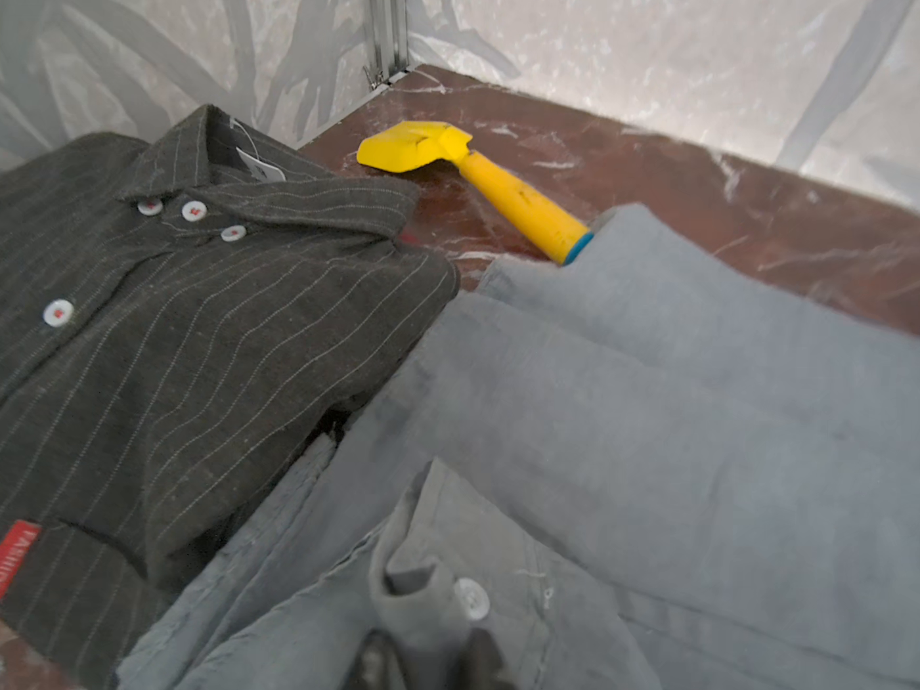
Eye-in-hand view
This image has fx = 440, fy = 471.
gripper translation to the dark pinstriped shirt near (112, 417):
113 mm to the left, 7 mm up, 84 mm forward.
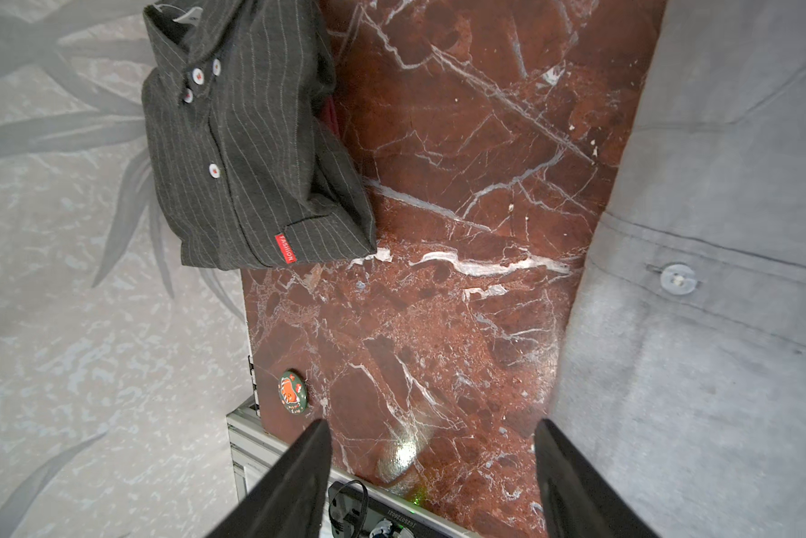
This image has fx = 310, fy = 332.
gripper translation to the dark charcoal pinstriped shirt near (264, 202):
139 mm to the left, 17 mm up, 192 mm forward.
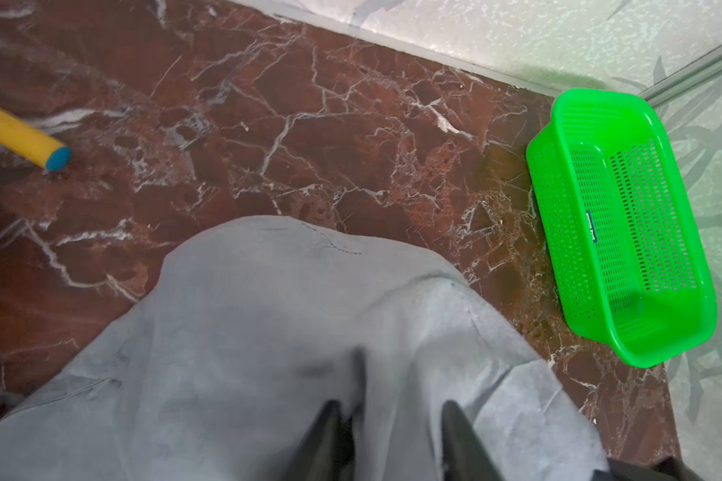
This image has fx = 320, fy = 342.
gripper translation to the yellow stick:
309 mm to the left, 25 mm up, 225 mm forward.
